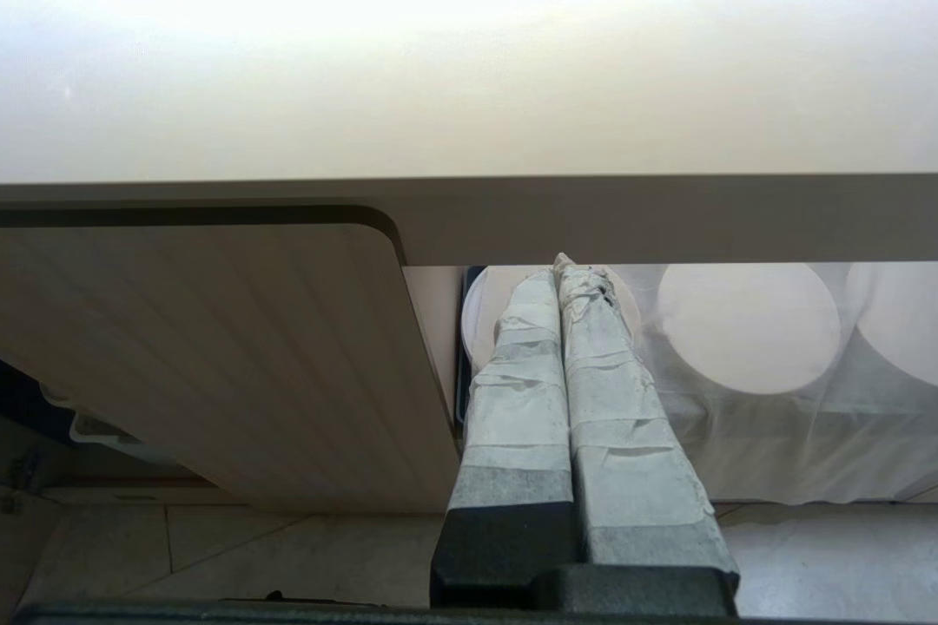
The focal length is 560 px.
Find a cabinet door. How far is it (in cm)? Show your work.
Pixel: (215, 348)
Edge pixels: (6, 361), (430, 361)
Size in the image = 430 - 6 = 424 px
Real size ≈ 39.7 cm
Distance = focal length × real size / size in the image = 560 × 39.7 / 424 = 52.4 cm
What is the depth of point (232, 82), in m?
0.365
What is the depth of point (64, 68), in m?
0.377
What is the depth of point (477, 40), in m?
0.385
